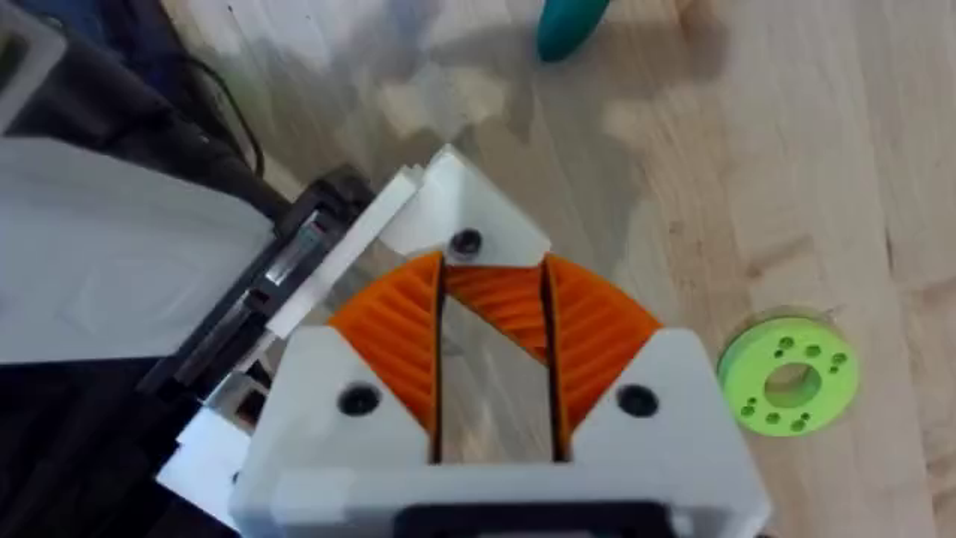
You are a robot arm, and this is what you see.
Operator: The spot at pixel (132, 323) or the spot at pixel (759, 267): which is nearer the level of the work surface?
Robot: spot at pixel (759, 267)
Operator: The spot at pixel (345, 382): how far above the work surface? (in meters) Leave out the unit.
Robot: 0.270
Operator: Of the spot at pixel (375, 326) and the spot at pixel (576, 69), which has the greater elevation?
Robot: spot at pixel (375, 326)
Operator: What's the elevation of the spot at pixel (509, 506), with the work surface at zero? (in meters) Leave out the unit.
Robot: 0.295
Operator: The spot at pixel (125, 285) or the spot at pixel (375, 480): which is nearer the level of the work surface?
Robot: spot at pixel (125, 285)
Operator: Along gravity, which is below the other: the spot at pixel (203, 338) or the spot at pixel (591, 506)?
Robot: spot at pixel (203, 338)
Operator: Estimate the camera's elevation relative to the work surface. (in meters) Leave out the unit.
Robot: 0.357
